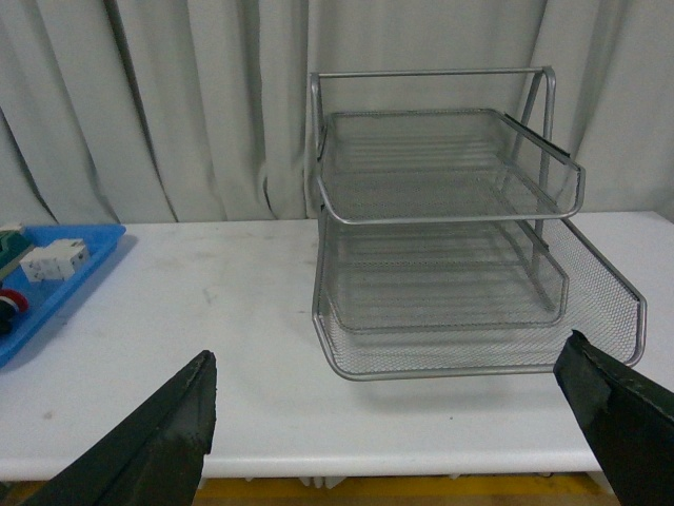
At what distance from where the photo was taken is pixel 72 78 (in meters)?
0.593

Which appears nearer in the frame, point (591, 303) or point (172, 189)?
point (591, 303)

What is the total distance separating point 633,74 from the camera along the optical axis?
0.620m

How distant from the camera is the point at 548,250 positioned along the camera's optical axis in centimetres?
47.1

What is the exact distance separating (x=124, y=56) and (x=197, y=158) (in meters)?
0.173

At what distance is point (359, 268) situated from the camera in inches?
23.74

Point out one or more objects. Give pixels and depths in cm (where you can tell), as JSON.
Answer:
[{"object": "table", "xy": [214, 346]}, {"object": "rack", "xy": [442, 211]}, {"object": "blue tray", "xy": [53, 296], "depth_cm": 53.6}, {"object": "white component", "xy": [56, 260], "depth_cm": 58.2}]

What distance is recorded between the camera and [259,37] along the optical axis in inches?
22.94

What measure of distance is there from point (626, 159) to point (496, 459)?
1.938 feet

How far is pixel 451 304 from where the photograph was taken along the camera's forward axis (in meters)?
0.529

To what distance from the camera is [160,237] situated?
0.719 meters

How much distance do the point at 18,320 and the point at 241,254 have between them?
0.983 feet

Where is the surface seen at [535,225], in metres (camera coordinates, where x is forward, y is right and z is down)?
(0.503, 0.239, -0.040)

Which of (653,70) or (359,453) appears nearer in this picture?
(359,453)

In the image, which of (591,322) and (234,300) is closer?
(591,322)

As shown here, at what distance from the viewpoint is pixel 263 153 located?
69.1 centimetres

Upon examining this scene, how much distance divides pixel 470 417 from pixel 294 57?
1.698ft

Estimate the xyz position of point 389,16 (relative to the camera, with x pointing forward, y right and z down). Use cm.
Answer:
(59.0, 7.3, -34.3)
